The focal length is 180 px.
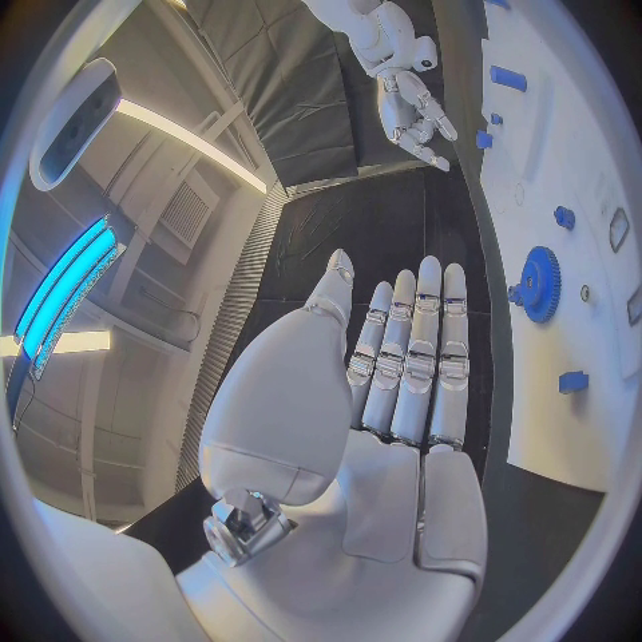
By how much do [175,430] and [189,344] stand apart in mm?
727

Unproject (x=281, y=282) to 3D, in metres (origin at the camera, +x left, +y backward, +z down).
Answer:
(0.265, -1.076, -0.189)

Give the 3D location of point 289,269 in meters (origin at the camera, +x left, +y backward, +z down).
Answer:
(0.216, -1.077, -0.254)

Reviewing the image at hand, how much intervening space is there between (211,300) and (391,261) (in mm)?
1712

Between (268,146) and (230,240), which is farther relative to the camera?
(230,240)

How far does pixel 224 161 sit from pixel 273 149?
53.4 centimetres

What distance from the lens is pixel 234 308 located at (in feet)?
4.23

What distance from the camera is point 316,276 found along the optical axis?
3.145ft

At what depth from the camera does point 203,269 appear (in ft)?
5.74

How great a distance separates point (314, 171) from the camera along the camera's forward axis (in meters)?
1.13

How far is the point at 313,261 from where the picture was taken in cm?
100.1

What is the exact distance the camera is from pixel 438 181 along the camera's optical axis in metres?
0.81

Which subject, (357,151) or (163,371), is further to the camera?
(163,371)

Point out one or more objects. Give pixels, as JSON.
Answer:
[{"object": "gear", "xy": [539, 282]}]

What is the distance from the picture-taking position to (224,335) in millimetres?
1268

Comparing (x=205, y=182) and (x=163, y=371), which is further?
(x=205, y=182)

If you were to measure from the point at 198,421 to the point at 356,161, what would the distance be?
191.1cm

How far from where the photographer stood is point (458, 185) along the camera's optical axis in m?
0.75
